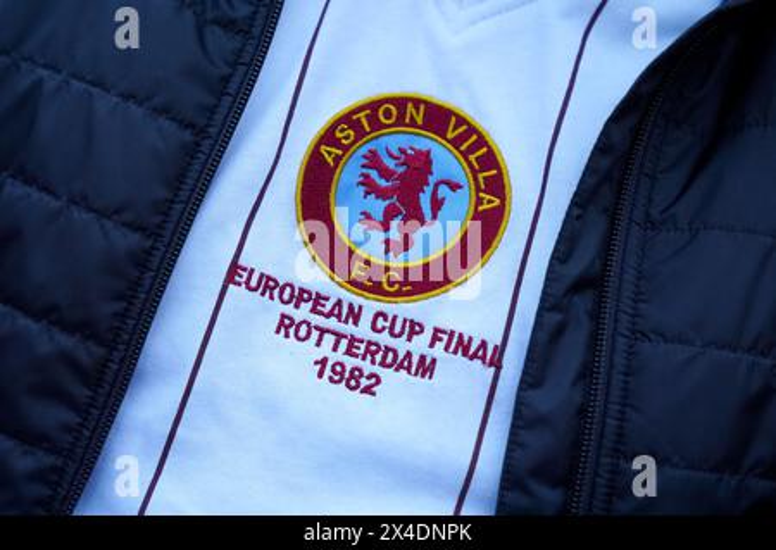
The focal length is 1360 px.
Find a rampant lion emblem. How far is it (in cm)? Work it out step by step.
Location: (402, 193)
Edge pixels: (397, 256), (404, 149)
Apparent size = √((404 - 397)² + (256 - 149)²) = 107 px
Real size ≈ 3.8 cm
Distance = focal length × real size / apparent size = 1360 × 3.8 / 107 = 48.3 cm
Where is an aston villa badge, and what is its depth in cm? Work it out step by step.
Location: (402, 197)
Edge pixels: (297, 214), (507, 181)
Apparent size = √((507 - 297)² + (214 - 181)²) = 213 px
Real size ≈ 7.6 cm
Distance = focal length × real size / apparent size = 1360 × 7.6 / 213 = 48.5 cm
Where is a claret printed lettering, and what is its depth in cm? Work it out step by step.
Location: (361, 337)
Edge pixels: (230, 281), (495, 368)
Apparent size = √((495 - 230)² + (368 - 281)²) = 279 px
Real size ≈ 9.7 cm
Distance = focal length × real size / apparent size = 1360 × 9.7 / 279 = 47.3 cm
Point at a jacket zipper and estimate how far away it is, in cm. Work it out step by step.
Location: (609, 297)
Edge pixels: (571, 511), (709, 28)
Apparent size = √((709 - 571)² + (511 - 28)²) = 502 px
Real size ≈ 17.2 cm
Distance = focal length × real size / apparent size = 1360 × 17.2 / 502 = 46.6 cm
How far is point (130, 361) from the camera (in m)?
0.467
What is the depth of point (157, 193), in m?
0.470
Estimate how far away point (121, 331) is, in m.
0.465
